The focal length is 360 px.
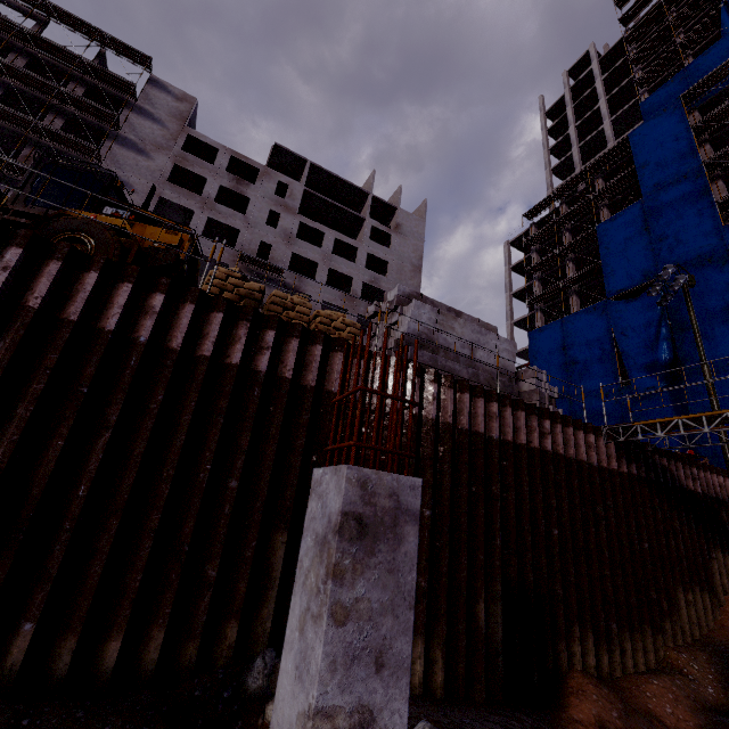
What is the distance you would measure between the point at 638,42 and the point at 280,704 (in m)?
70.6

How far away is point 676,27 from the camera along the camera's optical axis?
126ft

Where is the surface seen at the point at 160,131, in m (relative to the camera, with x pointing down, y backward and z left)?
(-21.27, -33.28, 18.67)

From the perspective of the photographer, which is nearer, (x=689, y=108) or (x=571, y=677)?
(x=571, y=677)

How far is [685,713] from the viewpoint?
26.0ft

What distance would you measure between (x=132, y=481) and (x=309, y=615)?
176 inches

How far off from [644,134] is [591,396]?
2398 cm

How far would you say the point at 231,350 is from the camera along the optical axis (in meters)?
6.75

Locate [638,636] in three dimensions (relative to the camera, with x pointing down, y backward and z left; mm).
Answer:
(7104, -9531, -7163)

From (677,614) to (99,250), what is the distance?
58.8 ft

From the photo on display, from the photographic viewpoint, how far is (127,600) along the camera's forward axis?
5.02 metres

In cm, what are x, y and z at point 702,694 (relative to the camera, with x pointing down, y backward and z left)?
(780, -862, -798)

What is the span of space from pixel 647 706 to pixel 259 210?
3955 centimetres

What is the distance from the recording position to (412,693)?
21.3ft

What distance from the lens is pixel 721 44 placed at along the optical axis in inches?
1282

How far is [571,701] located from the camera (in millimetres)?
7516

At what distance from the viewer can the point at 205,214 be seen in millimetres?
33031

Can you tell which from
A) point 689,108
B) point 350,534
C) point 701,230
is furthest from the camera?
point 689,108

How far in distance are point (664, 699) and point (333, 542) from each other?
1115cm

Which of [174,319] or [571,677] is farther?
[571,677]

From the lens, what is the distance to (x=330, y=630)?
80.3 inches

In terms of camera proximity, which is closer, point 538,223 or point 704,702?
point 704,702

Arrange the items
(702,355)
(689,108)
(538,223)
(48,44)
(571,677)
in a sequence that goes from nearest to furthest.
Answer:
(571,677)
(702,355)
(48,44)
(689,108)
(538,223)
